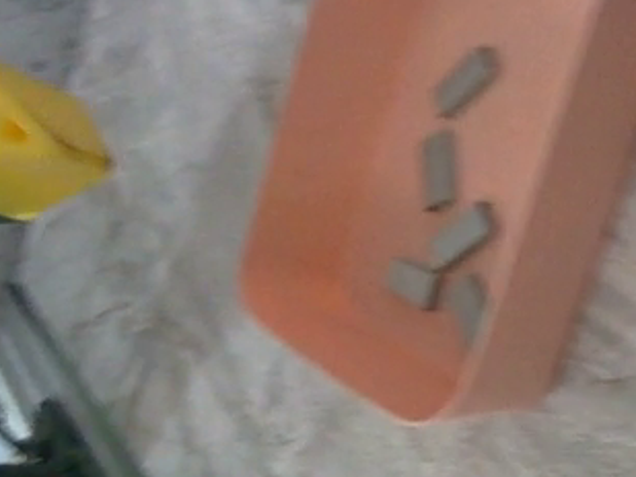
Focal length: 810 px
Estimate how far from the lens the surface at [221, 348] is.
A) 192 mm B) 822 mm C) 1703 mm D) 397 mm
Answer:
D
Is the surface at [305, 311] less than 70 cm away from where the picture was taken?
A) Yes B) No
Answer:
A
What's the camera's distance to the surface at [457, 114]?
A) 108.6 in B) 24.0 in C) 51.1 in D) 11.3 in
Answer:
D
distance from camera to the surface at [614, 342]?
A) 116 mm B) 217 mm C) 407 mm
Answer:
B
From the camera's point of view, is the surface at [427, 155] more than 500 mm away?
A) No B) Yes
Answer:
A
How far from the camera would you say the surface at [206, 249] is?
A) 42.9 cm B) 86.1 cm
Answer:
A
